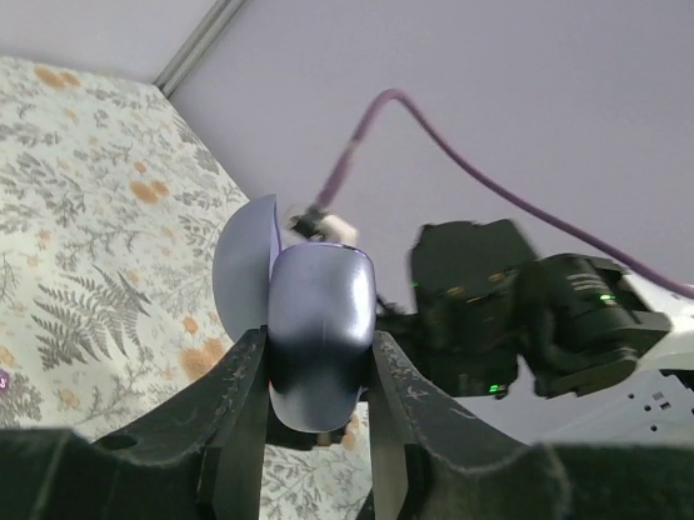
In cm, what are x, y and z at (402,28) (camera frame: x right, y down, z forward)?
(8.2, -35.1, 82.7)

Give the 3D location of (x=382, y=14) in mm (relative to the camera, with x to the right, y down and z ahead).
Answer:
(52, -375, 833)

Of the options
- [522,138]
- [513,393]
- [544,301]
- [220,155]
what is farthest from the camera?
[220,155]

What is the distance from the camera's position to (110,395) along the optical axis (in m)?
0.448

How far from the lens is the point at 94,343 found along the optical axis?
1.547 feet

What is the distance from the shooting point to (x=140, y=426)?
0.263ft

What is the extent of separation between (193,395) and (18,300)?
42.8 cm

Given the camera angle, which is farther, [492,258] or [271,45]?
[271,45]

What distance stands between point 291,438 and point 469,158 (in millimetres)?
589

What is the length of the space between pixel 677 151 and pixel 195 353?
2.222 feet

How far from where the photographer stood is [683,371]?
0.488 metres

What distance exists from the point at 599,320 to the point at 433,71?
1.968 feet

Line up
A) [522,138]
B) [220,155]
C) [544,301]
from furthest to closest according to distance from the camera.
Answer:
1. [220,155]
2. [522,138]
3. [544,301]

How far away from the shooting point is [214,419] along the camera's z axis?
8.4cm

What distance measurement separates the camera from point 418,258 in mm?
293

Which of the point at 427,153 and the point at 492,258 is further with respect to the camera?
the point at 427,153

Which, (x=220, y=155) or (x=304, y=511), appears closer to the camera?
(x=304, y=511)

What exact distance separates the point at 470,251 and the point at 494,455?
0.227m

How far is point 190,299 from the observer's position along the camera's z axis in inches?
24.37

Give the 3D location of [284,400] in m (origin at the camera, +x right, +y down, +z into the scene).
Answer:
(-0.015, 0.034, 0.128)

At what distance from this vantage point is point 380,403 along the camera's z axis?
104 millimetres

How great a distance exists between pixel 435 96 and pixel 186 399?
80.2 centimetres

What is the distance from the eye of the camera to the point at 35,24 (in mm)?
665
